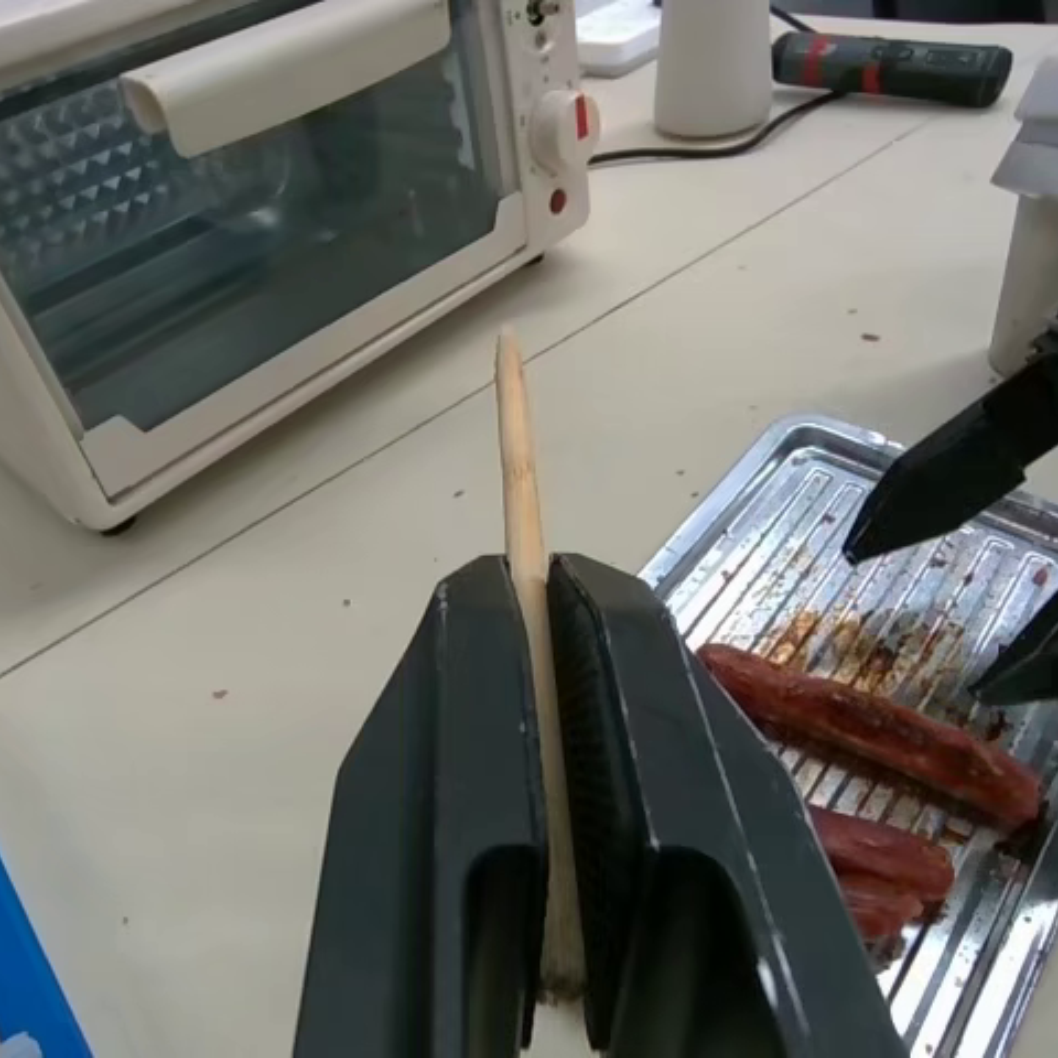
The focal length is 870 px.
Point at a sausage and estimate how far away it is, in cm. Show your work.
Position in the image: (937, 754)
Opposite edges: (859, 755), (882, 698)
Apparent span = √((882 - 859)² + (755 - 698)²) = 61 px
Actual span ≈ 1.7 cm
Depth = focal length · actual span / apparent span = 870 · 1.7 / 61 = 24.2 cm
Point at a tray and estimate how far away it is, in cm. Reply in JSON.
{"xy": [757, 574], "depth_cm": 29.8}
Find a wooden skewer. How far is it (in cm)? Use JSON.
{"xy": [565, 968], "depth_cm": 6.8}
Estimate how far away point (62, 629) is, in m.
0.342
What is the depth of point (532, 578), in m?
0.101
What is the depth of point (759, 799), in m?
0.064
